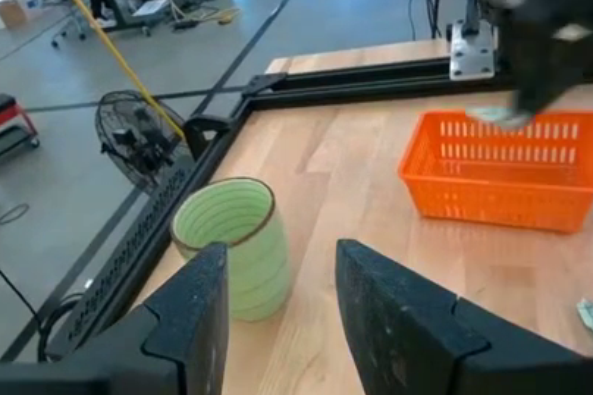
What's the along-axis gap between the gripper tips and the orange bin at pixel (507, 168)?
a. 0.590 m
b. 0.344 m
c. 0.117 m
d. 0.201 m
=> b. 0.344 m
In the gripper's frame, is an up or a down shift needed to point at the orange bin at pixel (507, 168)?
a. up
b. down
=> b. down
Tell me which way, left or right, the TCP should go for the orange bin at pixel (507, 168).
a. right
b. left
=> a. right
